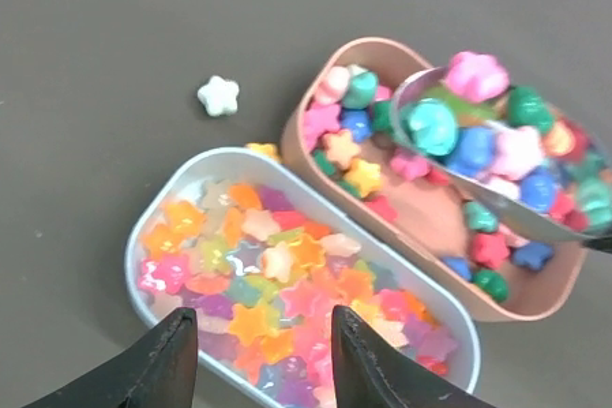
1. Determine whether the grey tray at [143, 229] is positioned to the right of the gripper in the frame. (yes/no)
no
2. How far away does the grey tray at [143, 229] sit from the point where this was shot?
approximately 0.256 metres
